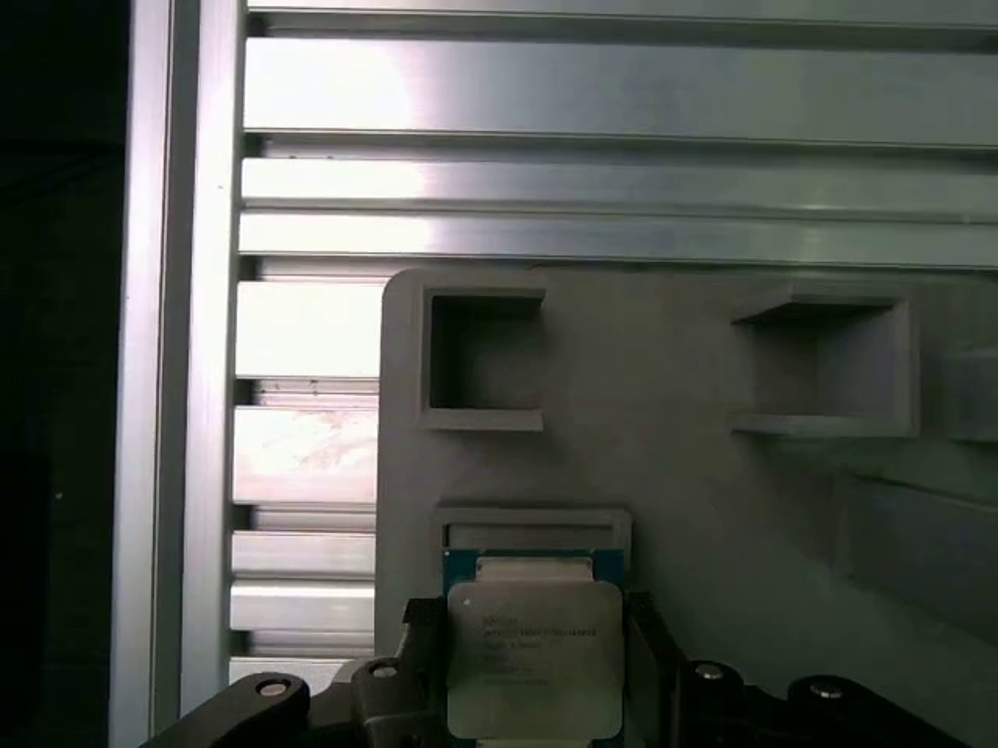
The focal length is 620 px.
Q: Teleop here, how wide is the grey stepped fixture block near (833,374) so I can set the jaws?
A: Roughly 47 mm
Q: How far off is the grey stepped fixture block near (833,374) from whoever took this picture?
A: Roughly 180 mm
